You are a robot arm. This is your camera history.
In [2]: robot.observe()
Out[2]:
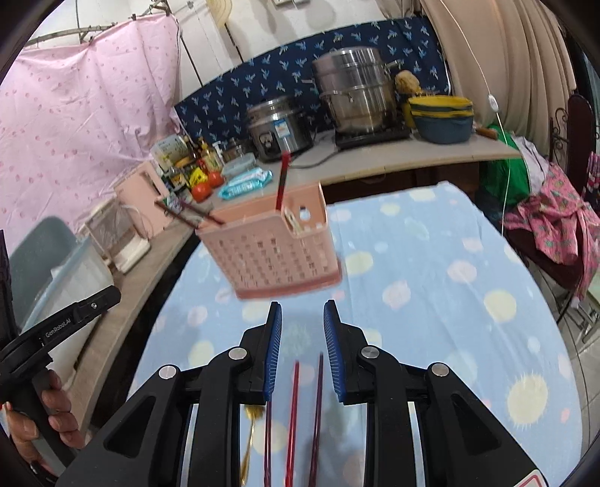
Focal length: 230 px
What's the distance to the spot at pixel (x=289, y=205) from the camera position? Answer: 33.7 cm
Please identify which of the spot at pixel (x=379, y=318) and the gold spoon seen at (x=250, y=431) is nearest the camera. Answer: the gold spoon seen at (x=250, y=431)
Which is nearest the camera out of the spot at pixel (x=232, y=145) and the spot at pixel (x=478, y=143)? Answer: the spot at pixel (x=478, y=143)
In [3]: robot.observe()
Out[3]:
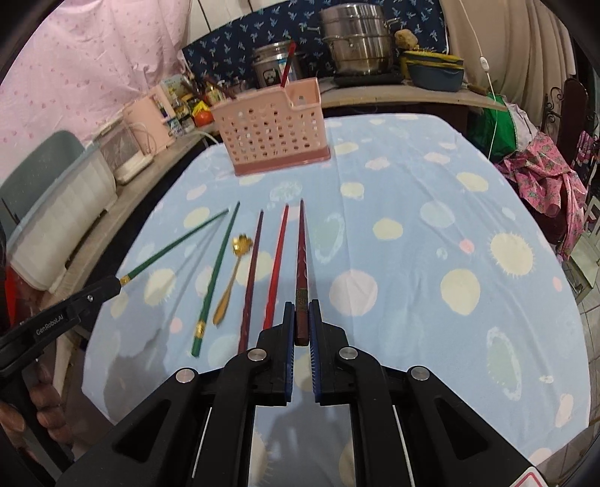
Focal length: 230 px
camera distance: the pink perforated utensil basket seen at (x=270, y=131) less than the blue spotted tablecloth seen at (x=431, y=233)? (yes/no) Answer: no
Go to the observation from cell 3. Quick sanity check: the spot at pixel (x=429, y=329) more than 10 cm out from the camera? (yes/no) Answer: yes
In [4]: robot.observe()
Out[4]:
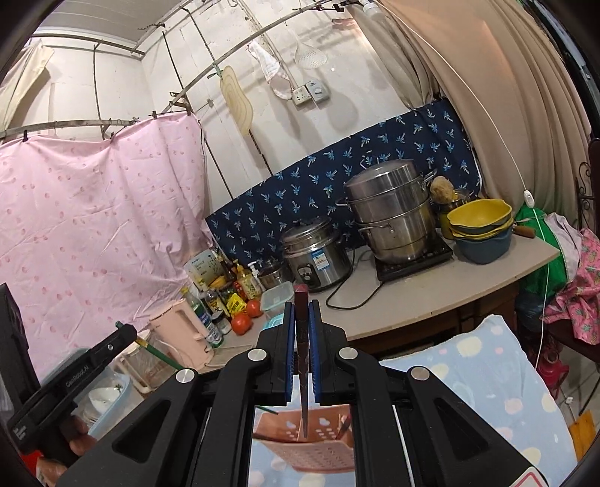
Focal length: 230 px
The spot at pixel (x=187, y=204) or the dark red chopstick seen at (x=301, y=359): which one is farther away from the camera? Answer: the spot at pixel (x=187, y=204)
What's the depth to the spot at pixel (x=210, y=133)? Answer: 118.2 cm
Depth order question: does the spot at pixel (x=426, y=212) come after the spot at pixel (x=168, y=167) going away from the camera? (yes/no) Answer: no
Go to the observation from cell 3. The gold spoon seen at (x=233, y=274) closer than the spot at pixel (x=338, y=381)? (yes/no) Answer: no
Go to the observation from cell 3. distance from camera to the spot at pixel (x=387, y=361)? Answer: 16.1 cm
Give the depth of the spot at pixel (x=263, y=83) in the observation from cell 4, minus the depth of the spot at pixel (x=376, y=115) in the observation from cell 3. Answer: 52.1 cm
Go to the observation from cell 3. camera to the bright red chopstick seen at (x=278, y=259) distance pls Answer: 25.7 cm
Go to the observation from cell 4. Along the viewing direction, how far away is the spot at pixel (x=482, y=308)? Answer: 59.1 cm
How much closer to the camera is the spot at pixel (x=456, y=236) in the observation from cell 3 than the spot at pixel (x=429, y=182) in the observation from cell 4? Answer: 53.4 cm
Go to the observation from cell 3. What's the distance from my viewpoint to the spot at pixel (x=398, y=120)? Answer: 45.9 cm
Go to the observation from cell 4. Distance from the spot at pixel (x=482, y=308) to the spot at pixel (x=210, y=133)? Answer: 157.0 cm
